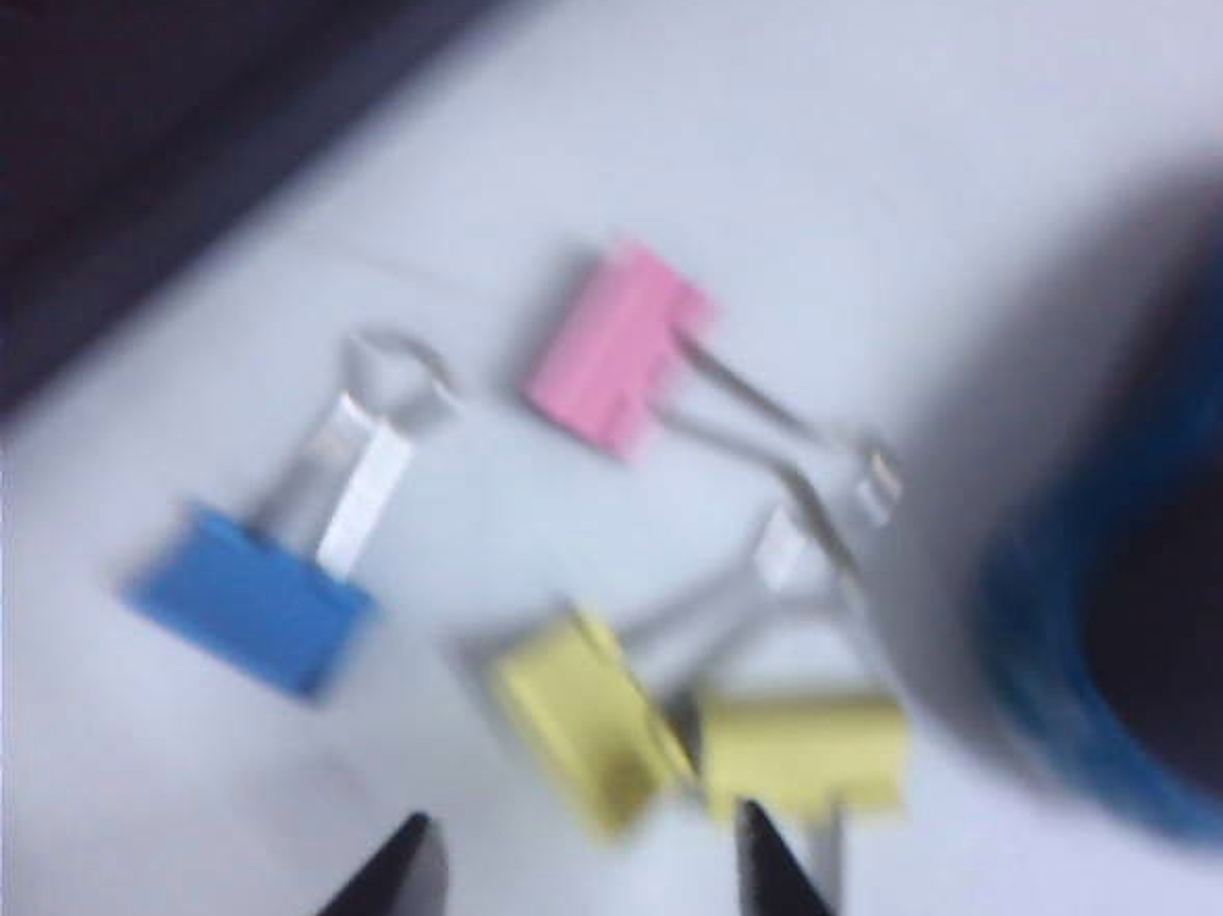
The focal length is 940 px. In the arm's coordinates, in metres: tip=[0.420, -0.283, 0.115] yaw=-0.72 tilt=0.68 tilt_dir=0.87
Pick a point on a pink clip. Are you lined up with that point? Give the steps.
Pink clip: pixel (611, 362)
Spot straight below the gripper: (609, 791)
Offset right in the image ≈ -0.001 m
Offset up in the image ≈ 0.055 m
Image right, in the arm's axes = (cos(yaw), sin(yaw)) = (cos(-0.72), sin(-0.72)) = (0.752, -0.659)
Image up, in the arm's axes = (-sin(yaw), cos(yaw)) = (0.659, 0.752)
Move = offset right * image right + offset up * image up = -0.001 * (0.752, -0.659) + 0.055 * (0.659, 0.752) = (0.035, 0.042) m
Goal = tip + move = (0.420, -0.283) + (0.035, 0.042) = (0.455, -0.241) m
Length of the move = sqrt(0.035^2 + 0.042^2) = 0.055 m
Lined up (within 0.02 m)? 0.055 >= 0.02, so no
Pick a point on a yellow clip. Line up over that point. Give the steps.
Yellow clip: pixel (569, 692)
Spot straight below the gripper: (609, 791)
Offset right in the image ≈ -0.006 m
Offset up in the image ≈ 0.012 m
Image right, in the arm's axes = (cos(yaw), sin(yaw)) = (cos(-0.72), sin(-0.72)) = (0.752, -0.659)
Image up, in the arm's axes = (-sin(yaw), cos(yaw)) = (0.659, 0.752)
Move = offset right * image right + offset up * image up = -0.006 * (0.752, -0.659) + 0.012 * (0.659, 0.752) = (0.003, 0.013) m
Goal = tip + move = (0.420, -0.283) + (0.003, 0.013) = (0.423, -0.270) m
Length of the move = sqrt(0.003^2 + 0.013^2) = 0.013 m
Lined up before moving (within 0.02 m)? 0.013 < 0.02, so yes
